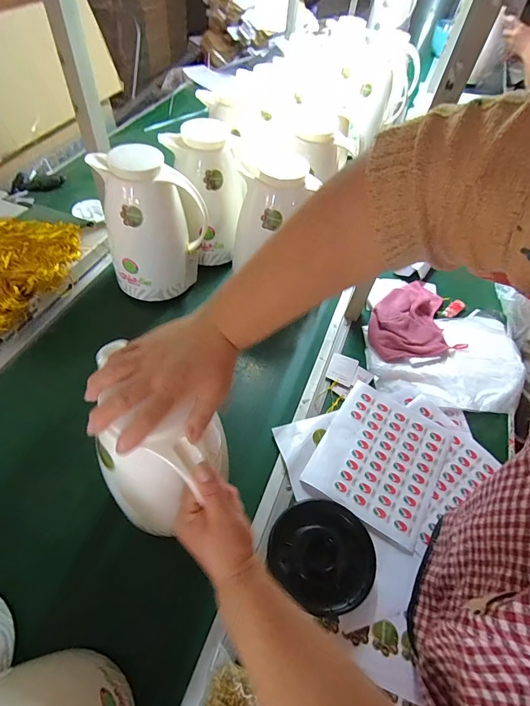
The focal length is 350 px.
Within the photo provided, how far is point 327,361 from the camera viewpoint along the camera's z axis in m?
0.69

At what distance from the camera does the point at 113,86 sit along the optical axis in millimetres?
1226

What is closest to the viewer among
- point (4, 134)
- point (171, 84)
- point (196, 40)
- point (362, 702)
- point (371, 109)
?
point (362, 702)

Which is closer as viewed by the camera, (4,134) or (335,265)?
(335,265)

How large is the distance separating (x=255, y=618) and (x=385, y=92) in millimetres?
1527

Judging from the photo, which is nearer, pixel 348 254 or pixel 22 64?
pixel 348 254

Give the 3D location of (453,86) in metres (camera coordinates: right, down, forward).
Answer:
(0.226, -0.315, 0.472)

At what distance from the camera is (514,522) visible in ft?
0.84

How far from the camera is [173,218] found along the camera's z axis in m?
0.68

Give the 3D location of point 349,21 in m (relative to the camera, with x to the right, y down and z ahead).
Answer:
(0.288, -1.130, 1.363)

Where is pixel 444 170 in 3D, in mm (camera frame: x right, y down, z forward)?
(110, -110, 236)

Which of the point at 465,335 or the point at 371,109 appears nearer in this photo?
the point at 465,335

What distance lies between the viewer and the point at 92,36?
44.42 inches

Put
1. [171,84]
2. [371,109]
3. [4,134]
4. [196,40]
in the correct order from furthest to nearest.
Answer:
[171,84], [196,40], [371,109], [4,134]

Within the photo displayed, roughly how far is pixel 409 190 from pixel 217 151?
547 mm

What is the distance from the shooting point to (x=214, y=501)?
305 mm

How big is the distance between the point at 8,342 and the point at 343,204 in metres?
0.67

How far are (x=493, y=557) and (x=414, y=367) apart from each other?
462 millimetres

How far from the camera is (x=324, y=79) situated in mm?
1278

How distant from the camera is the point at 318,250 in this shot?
0.28m

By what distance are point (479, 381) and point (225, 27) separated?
182.1 centimetres

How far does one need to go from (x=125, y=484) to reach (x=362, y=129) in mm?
1473

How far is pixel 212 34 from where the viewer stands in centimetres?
170.6
